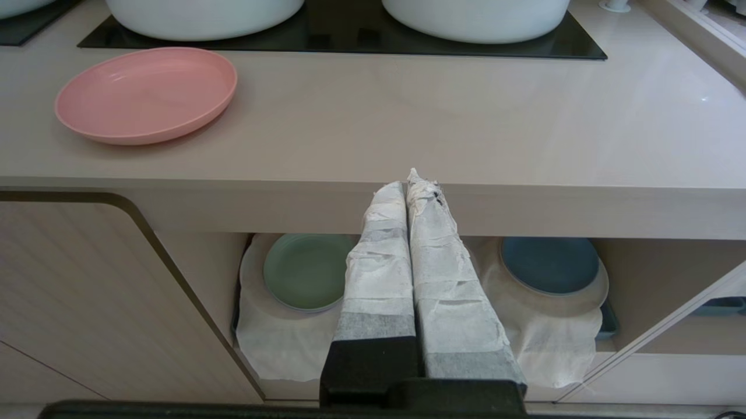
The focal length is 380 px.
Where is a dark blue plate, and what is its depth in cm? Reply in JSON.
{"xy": [550, 265], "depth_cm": 82.8}
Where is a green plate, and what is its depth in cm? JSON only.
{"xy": [306, 270], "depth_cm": 81.1}
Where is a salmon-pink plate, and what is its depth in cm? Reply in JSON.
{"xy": [145, 95], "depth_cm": 47.2}
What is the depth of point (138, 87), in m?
0.48
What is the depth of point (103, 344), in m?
0.70
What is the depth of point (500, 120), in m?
0.46
